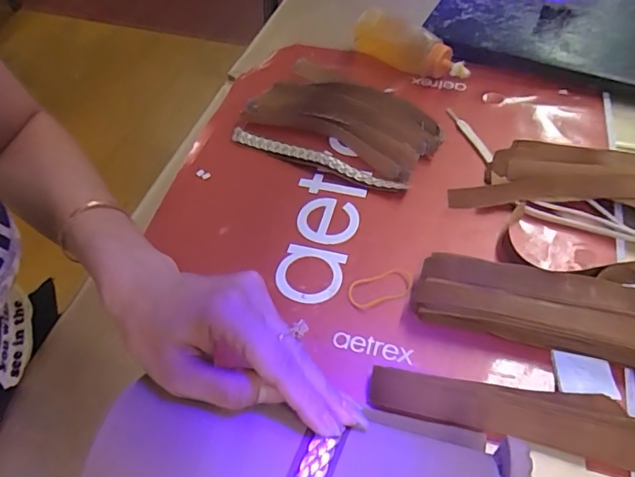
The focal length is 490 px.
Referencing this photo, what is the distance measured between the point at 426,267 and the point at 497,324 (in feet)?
0.222

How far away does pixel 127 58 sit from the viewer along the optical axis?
6.428ft

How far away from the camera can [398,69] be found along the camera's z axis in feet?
1.882

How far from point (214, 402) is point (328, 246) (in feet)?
0.686

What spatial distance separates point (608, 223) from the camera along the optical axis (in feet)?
1.346

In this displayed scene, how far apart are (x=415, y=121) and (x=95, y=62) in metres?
1.887

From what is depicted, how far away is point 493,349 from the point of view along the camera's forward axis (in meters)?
0.368

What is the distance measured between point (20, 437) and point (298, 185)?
299 mm

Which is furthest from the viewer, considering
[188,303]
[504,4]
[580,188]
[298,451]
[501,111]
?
[504,4]

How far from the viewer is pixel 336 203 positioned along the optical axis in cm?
45.8

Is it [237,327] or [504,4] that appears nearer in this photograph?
[237,327]

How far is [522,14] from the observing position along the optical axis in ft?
1.916

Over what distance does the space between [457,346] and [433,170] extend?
18.3 cm

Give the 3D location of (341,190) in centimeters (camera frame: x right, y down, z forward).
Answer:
(2.3, -4.5, 46.9)

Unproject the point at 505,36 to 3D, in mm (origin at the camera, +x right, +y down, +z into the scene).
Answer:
(214, -230, 562)

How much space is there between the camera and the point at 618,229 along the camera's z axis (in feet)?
1.338

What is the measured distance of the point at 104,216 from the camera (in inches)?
12.97

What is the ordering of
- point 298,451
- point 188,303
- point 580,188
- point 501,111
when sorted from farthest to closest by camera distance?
point 501,111, point 580,188, point 188,303, point 298,451

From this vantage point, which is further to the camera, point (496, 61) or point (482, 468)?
point (496, 61)

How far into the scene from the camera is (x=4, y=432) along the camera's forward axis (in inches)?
13.93

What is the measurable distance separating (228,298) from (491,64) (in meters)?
0.455

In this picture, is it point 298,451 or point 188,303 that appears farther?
point 188,303

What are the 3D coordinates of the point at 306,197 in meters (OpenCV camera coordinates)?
(-0.010, -0.039, 0.468)
